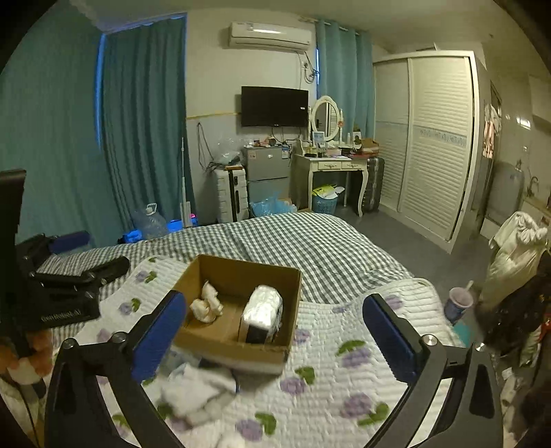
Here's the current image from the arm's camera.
Measured from the camera, the grey checked sheet near (293,238) is 66 cm away.
Measured from the camera, the spot at (125,213) is 188 cm away.
Measured from the camera, the plastic-wrapped tissue pack near (262,310) is 30 cm away.
Measured from the camera, the spot at (106,248) is 58 cm away.
Measured from the camera, the wardrobe near (430,138) is 156 cm away.
Measured from the camera, the spot at (437,166) is 158 cm away.
Seen from the camera, of the dressing table near (331,169) and the brown cardboard box near (238,272) the further one is the dressing table.
The small fridge near (267,172) appears at a camera distance of 188 cm.
